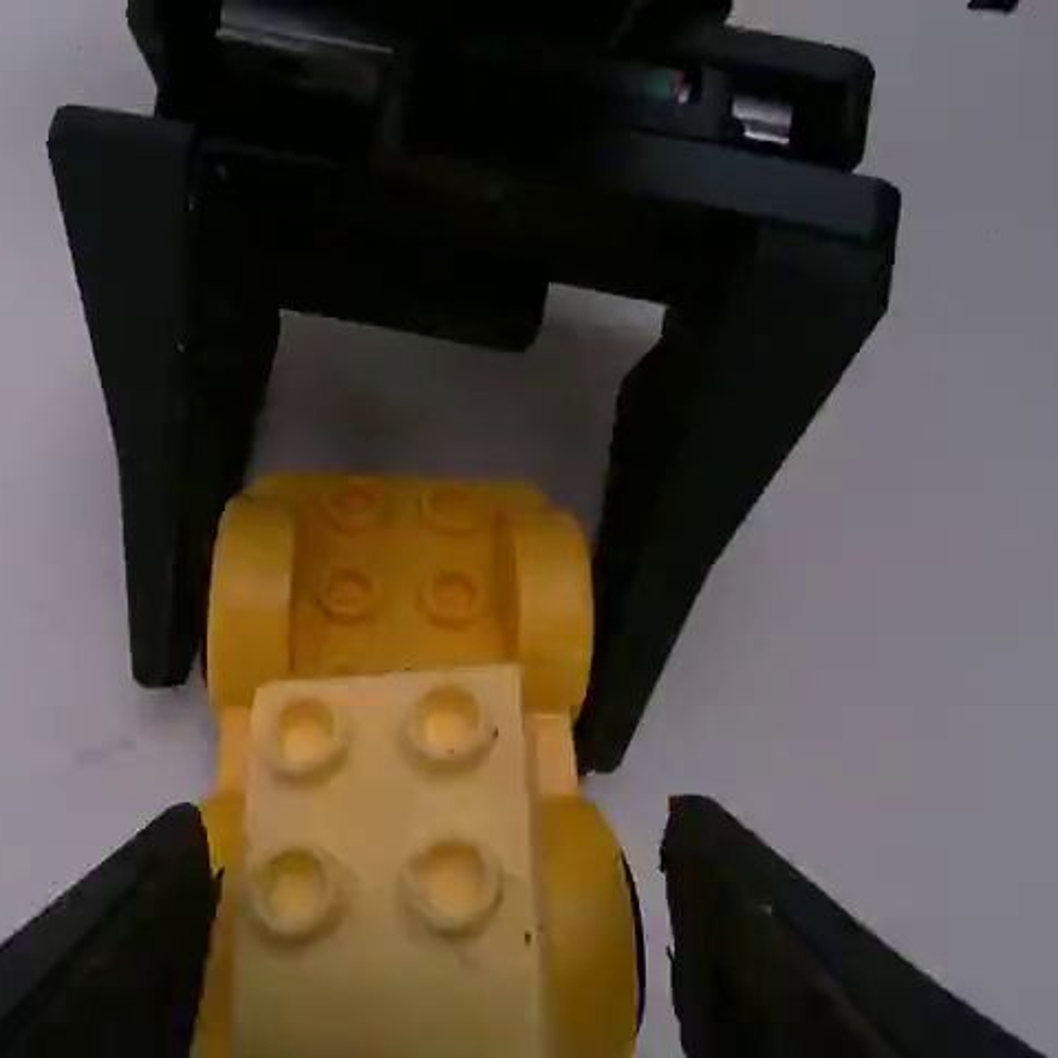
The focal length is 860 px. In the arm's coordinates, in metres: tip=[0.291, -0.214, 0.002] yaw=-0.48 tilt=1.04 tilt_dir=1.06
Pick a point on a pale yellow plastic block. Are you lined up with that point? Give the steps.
Pale yellow plastic block: at (382, 893)
Where the gripper would land if lowered straight down: (442, 849)
Offset right in the picture ≈ -0.007 m
Offset up in the picture ≈ -0.005 m
Picture right, in the arm's axes = (cos(yaw), sin(yaw)) = (cos(-0.48), sin(-0.48)) = (0.887, -0.462)
Picture up, in the arm's axes = (-sin(yaw), cos(yaw)) = (0.462, 0.887)
Move = offset right * picture right + offset up * picture up = -0.007 * (0.887, -0.462) + (-0.005) * (0.462, 0.887) = (-0.009, -0.001) m
Target = tip + move = (0.291, -0.214) + (-0.009, -0.001) = (0.282, -0.215) m
Distance to move = sqrt((-0.009)^2 + (-0.001)^2) = 0.009 m
Lined up (within 0.02 m)? 0.009 < 0.02, so yes
